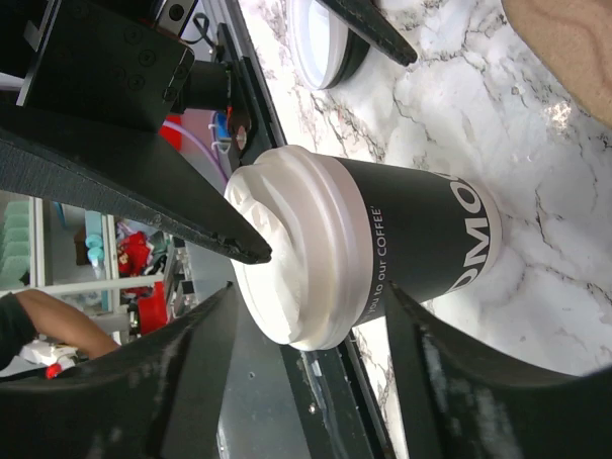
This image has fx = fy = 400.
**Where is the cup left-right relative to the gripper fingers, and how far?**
Right 15 mm.

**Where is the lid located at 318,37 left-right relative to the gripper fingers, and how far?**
Right 1 mm.

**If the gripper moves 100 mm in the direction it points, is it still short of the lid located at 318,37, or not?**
Yes.

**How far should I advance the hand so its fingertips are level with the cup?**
Roughly 17 mm.

